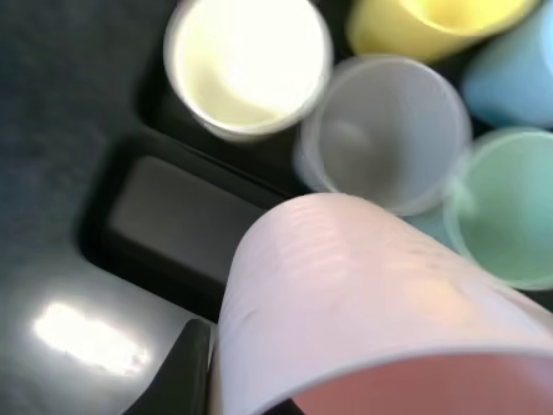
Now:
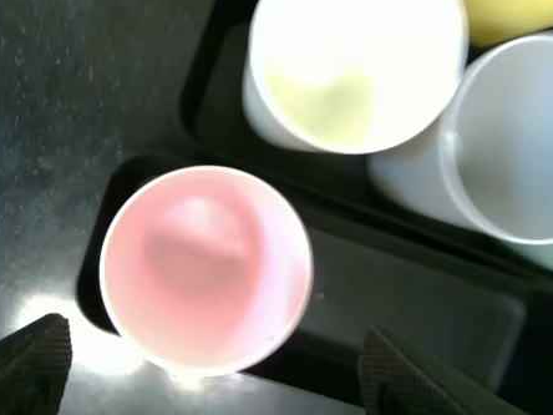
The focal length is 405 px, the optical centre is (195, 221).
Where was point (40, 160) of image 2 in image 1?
[41, 140]
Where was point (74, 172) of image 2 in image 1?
[66, 152]
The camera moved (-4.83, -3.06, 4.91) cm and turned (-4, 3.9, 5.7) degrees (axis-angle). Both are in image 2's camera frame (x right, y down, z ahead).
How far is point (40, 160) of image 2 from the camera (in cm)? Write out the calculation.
Match in image 1: (41, 140)
Lens distortion: small
Corrected for the turn = (41, 140) rotated by (4, -3.9, -5.7) degrees = (-3, 125)
Shift in x = -3 - 40 = -43 px
Pixels from centre = -3 - 195 = -198 px
Depth = (focal length * move right - pixels from centre * move ahead) / shift = (405 * (-4.83) - (-198) * 4.91) / (-43) = (-1956.15 - (-972.18)) / (-43) = -983.97 / (-43) = 22.9 cm
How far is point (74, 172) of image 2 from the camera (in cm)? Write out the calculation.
Match in image 1: (66, 152)
Lens distortion: small
Corrected for the turn = (66, 152) rotated by (4, -3.9, -5.7) degrees = (25, 136)
Shift in x = 25 - 74 = -49 px
Pixels from centre = 25 - 195 = -170 px
Depth = (focal length * move right - pixels from centre * move ahead) / shift = (405 * (-4.83) - (-170) * 4.91) / (-49) = (-1956.15 - (-834.7)) / (-49) = -1121.45 / (-49) = 22.9 cm
